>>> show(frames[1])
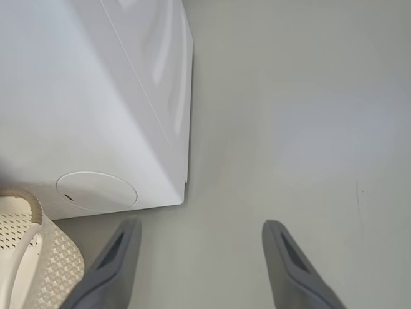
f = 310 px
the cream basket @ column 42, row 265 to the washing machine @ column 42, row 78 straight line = 8.0 inches
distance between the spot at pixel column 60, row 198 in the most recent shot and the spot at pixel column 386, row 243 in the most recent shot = 16.7 inches
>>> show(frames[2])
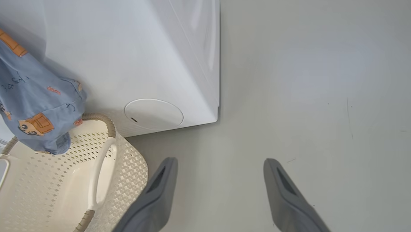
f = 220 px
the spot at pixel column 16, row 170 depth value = 17.4 inches
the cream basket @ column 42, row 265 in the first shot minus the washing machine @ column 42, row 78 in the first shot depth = 2.5 inches
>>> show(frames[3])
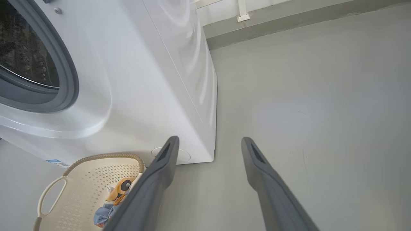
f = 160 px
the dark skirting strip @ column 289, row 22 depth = 31.7 inches
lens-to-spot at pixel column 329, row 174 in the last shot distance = 14.0 inches
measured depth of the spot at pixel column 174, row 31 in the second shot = 11.3 inches
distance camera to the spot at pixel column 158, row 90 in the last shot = 10.3 inches
